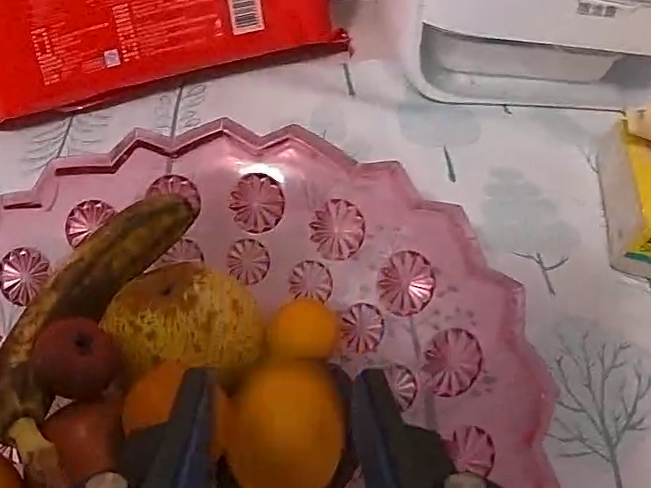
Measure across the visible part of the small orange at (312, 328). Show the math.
True size ≈ 3.1 cm
Edge pixels: (267, 327), (339, 330)
Apparent size = √((339 - 267)² + (330 - 327)²) = 72 px
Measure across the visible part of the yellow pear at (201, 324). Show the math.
True size ≈ 6.8 cm
Edge pixels: (104, 315), (264, 330)
Apparent size = √((264 - 104)² + (330 - 315)²) = 161 px
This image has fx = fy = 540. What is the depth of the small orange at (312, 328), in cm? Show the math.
Depth = focal length · true size / apparent size = 540 · 3.1 / 72 = 23.2 cm
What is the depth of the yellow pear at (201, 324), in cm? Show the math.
Depth = focal length · true size / apparent size = 540 · 6.8 / 161 = 22.8 cm
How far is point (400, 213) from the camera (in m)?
0.242
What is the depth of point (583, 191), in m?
0.327
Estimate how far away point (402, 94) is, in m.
0.389
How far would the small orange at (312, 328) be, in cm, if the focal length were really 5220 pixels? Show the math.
Depth = focal length · true size / apparent size = 5220 · 3.1 / 72 = 224.8 cm
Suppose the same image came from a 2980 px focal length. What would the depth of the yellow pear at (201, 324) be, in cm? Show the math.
Depth = focal length · true size / apparent size = 2980 · 6.8 / 161 = 125.9 cm
